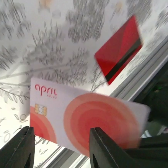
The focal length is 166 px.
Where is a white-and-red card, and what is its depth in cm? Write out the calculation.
Pixel: (96, 118)
Edges: (30, 109), (140, 136)
Size in the image = √((140 − 30)² + (136 − 109)²) = 113 px
Physical size ≈ 8.4 cm
Depth = focal length × physical size ÷ size in the image = 166 × 8.4 ÷ 113 = 12.3 cm
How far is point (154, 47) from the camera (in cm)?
26.3
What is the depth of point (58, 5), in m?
0.152
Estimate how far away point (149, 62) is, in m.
0.265
